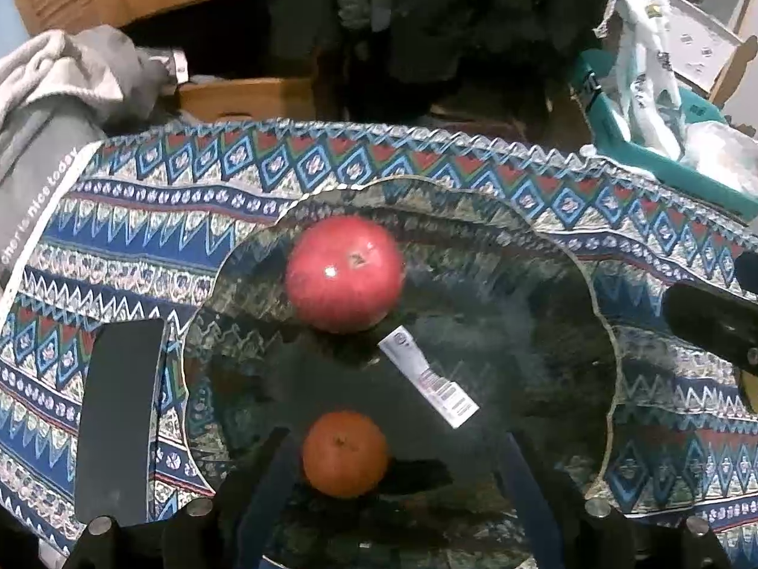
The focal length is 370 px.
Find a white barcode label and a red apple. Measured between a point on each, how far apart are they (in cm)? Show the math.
White barcode label: at (429, 379), depth ≈ 23.1 cm
Red apple: at (345, 274), depth ≈ 19.4 cm
Difference in the image plane ≈ 7.7 cm
Depth difference = 23.1 − 19.4 = 3.7 cm
Total distance = √(difference in the image plane² + depth difference²) = √(7.7² + 3.7²) = 8.5 cm
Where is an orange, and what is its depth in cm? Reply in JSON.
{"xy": [345, 454], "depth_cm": 17.3}
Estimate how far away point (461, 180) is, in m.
0.277
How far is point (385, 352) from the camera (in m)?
0.238
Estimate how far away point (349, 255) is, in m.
0.195
